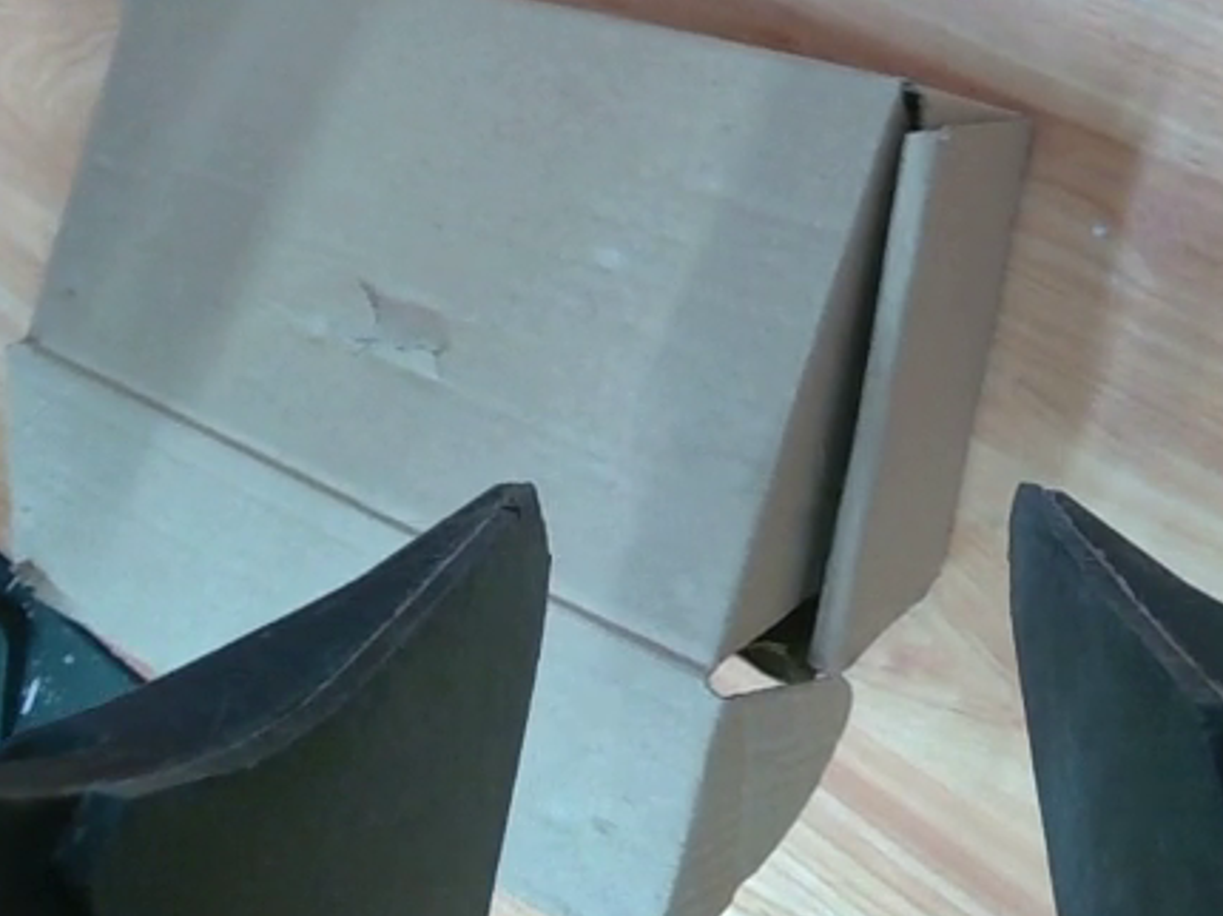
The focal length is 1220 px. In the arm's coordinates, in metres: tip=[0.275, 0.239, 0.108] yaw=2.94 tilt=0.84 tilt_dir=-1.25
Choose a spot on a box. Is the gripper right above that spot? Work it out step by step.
Box: pixel (490, 237)
Spot straight below the gripper: (874, 441)
Error right in the picture ≈ -0.064 m
Error up in the picture ≈ 0.031 m
Picture right, in the arm's axes = (cos(yaw), sin(yaw)) = (cos(2.94), sin(2.94)) = (-0.980, 0.200)
Picture up, in the arm's axes = (-sin(yaw), cos(yaw)) = (-0.200, -0.980)
Move = error right × picture right + error up × picture up = -0.064 × (-0.980, 0.200) + 0.031 × (-0.200, -0.980) = (0.057, -0.043) m
Target = tip + move = (0.275, 0.239) + (0.057, -0.043) = (0.332, 0.196) m
Distance to move = √(0.057² + (-0.043)²) = 0.071 m
Lined up (within 0.02 m)? 0.071 ≥ 0.02, so no
